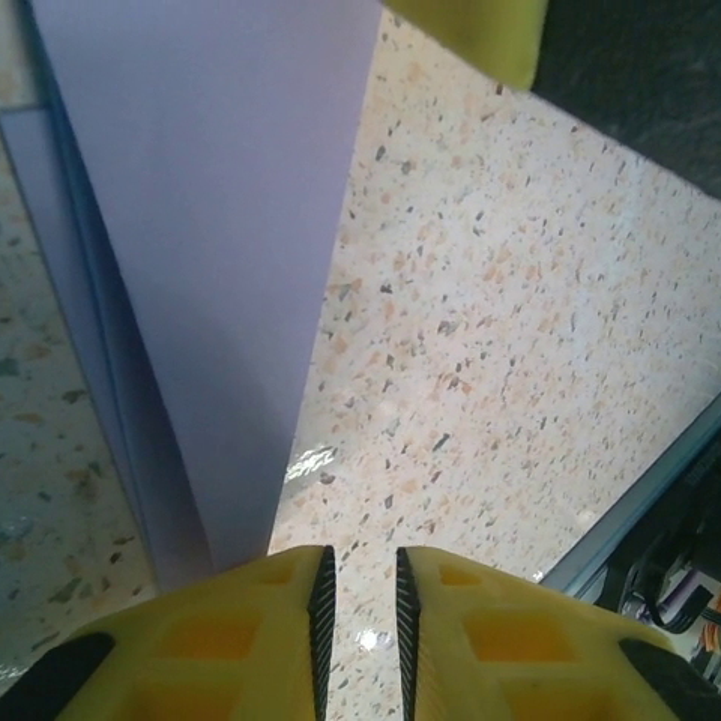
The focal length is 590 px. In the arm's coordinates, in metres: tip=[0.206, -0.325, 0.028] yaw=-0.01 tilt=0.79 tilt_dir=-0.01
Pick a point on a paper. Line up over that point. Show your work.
Paper: pixel (215, 111)
Going straight down, the gripper lands at: (293, 517)
Gap right in the image ~ -0.008 m
Gap up in the image ~ 0.068 m
Image right, in the arm's axes = (cos(yaw), sin(yaw)) = (cos(-0.01), sin(-0.01)) = (1.000, -0.010)
Image up, in the arm's axes = (-sin(yaw), cos(yaw)) = (0.010, 1.000)
Move = gap right * image right + gap up * image up = -0.008 * (1.000, -0.010) + 0.068 * (0.010, 1.000) = (-0.007, 0.068) m
Goal = tip + move = (0.206, -0.325) + (-0.007, 0.068) = (0.199, -0.257) m
Distance to move = sqrt((-0.007)**2 + 0.068**2) = 0.068 m
Lined up before moving (within 0.02 m)? 0.068 >= 0.02, so no
